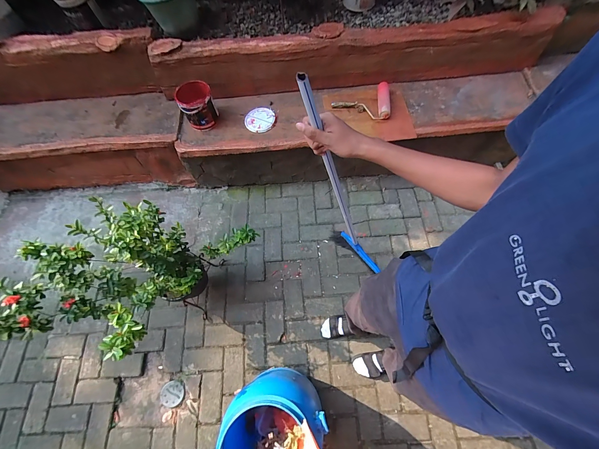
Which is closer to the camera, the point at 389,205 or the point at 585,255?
the point at 585,255

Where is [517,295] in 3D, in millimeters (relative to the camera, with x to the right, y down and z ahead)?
(181, 59, 220)

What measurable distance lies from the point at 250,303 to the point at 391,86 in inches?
59.19

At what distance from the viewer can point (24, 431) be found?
1273 mm

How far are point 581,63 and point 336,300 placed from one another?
1359 millimetres

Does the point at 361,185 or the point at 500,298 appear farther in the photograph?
the point at 361,185

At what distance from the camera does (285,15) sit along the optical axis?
1.48 meters

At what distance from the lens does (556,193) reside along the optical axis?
193 millimetres

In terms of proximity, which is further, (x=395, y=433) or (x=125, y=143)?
(x=125, y=143)

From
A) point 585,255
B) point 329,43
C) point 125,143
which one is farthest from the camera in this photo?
point 125,143

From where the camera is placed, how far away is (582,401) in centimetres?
17.3

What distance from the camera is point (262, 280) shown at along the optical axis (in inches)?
59.96

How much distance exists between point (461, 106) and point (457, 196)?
4.523 feet

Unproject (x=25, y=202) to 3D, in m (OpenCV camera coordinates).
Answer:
(-1.885, -0.153, 1.821)

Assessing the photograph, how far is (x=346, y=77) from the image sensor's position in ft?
5.11

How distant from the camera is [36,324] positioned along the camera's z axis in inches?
31.58

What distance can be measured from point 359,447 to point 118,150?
1992 millimetres

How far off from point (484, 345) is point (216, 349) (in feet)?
4.51

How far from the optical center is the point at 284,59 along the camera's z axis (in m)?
1.42

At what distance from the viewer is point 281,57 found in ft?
4.63

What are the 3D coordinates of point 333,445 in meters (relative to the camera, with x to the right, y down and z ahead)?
(0.152, 1.003, 1.202)

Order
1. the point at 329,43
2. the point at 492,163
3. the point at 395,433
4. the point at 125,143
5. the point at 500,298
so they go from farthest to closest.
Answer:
the point at 492,163
the point at 125,143
the point at 329,43
the point at 395,433
the point at 500,298

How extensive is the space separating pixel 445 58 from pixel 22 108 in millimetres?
2505
